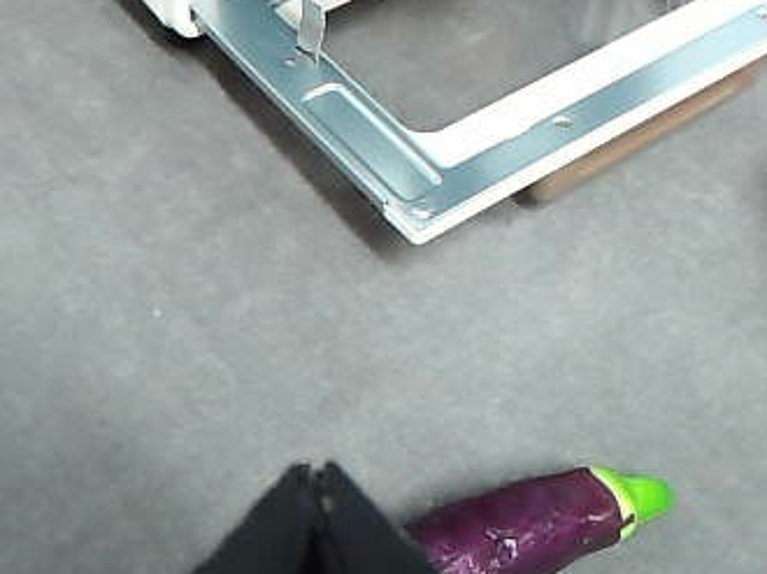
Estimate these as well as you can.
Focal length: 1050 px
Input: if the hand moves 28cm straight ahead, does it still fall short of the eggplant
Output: No.
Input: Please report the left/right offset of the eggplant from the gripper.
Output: 5.8cm right.
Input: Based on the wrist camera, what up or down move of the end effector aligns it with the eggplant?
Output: 11.5cm down.
